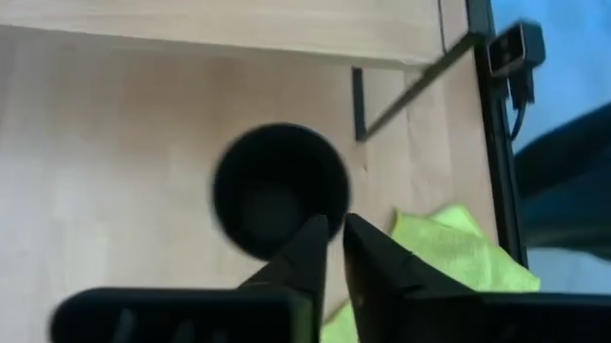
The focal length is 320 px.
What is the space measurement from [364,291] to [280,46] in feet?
0.469

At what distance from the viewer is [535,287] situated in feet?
1.024

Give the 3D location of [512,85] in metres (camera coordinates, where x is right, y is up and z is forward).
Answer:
(0.225, 0.093, 0.339)

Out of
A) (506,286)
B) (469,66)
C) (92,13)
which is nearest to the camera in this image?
(92,13)

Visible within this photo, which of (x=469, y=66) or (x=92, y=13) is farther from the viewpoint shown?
(x=469, y=66)

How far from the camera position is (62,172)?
10.96 inches

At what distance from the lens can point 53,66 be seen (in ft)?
0.979

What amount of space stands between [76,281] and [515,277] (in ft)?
1.334

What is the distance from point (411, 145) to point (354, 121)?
65mm

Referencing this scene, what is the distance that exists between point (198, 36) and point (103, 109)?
0.182 m

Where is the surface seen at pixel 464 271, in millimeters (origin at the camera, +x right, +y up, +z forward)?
(156, -98, 305)

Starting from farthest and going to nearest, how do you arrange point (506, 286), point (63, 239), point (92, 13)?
point (506, 286) > point (63, 239) > point (92, 13)

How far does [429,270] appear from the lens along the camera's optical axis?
0.067 meters

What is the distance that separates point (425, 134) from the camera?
0.340 meters

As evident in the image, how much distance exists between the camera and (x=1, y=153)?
0.901 ft

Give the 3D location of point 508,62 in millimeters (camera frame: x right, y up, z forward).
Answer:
(219, 118, 337)

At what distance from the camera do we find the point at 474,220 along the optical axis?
0.325 m

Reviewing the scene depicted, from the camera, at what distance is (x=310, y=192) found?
193mm

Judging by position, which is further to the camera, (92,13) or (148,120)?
(148,120)

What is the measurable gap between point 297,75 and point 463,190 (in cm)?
21.5

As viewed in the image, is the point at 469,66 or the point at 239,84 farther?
the point at 469,66

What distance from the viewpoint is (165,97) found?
308mm

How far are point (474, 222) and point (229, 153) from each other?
0.271 m
